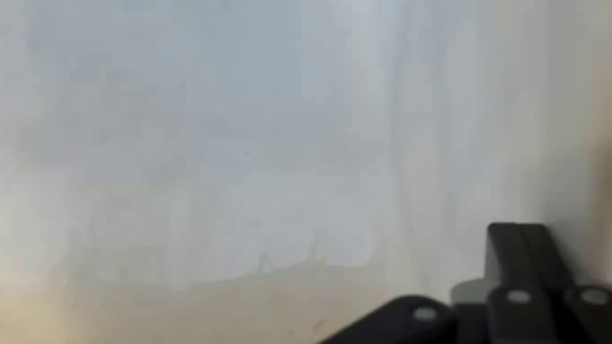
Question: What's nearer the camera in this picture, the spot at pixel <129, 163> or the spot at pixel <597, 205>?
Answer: spot at pixel <597, 205>

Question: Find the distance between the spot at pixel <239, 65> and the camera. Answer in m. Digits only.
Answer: 0.239

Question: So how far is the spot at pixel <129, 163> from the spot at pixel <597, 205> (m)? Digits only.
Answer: 0.171

